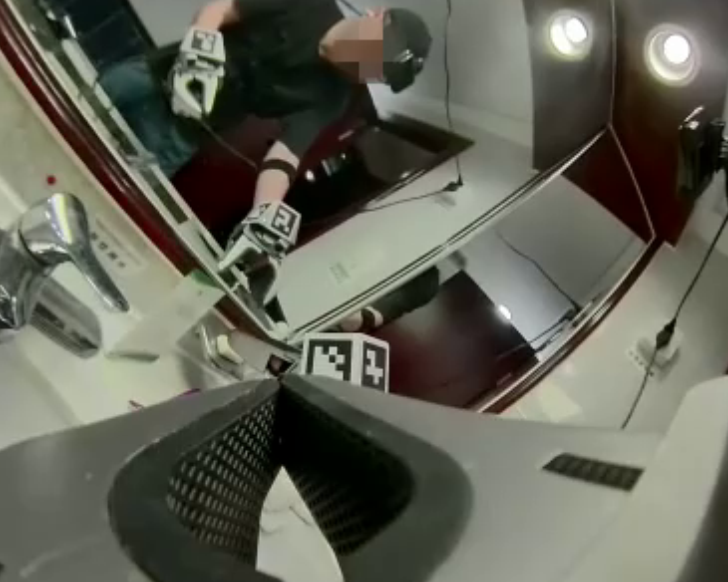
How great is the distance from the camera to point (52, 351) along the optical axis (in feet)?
0.640

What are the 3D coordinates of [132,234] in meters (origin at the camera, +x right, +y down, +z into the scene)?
(-0.272, -0.058, 0.282)

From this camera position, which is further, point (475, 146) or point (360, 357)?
point (475, 146)

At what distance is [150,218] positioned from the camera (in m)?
0.282

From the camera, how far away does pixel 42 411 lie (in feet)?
0.535

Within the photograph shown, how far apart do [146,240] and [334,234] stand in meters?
0.936

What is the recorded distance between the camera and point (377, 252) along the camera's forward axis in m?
1.075

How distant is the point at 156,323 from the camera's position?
304 millimetres

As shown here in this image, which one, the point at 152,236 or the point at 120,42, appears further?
the point at 120,42

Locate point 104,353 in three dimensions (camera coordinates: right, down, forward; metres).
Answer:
(-0.288, 0.090, 0.268)

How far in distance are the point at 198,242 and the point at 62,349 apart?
9.19 inches

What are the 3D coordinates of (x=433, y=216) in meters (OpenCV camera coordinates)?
(0.261, -0.264, 1.094)

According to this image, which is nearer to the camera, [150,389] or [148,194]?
[148,194]

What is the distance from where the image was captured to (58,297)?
21.9 cm

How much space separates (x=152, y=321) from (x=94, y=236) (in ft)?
0.421

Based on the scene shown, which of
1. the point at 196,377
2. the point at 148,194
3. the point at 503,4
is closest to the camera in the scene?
the point at 148,194

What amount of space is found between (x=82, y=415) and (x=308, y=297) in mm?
842

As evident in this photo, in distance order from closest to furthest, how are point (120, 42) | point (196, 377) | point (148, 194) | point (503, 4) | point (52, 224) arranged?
point (52, 224) < point (148, 194) < point (196, 377) < point (503, 4) < point (120, 42)

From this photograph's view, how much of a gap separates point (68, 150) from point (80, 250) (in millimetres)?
139

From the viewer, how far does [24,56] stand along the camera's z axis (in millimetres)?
102

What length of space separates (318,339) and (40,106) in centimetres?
39.0

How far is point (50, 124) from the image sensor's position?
0.156 meters

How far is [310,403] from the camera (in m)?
0.098
